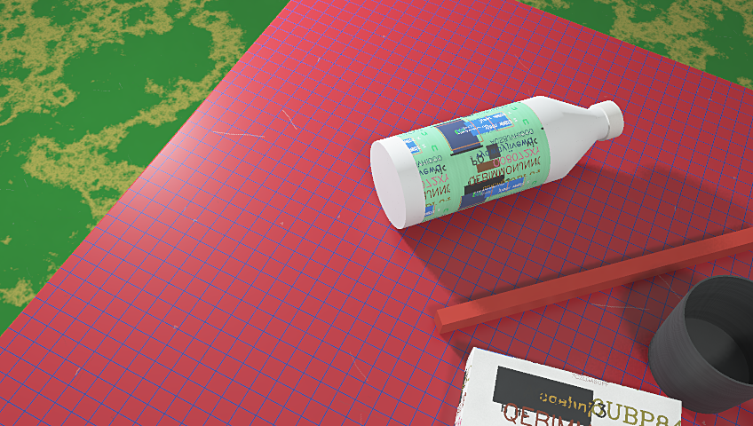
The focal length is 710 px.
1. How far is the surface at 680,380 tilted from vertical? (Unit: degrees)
Approx. 4 deg
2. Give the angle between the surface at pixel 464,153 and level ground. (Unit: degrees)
Approx. 20 deg
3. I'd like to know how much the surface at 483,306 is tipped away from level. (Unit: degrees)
Approx. 0 deg
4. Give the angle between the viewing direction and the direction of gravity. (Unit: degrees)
Approx. 33 deg
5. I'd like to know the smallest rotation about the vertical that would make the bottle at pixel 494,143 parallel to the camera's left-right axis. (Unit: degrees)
Approx. 22 deg
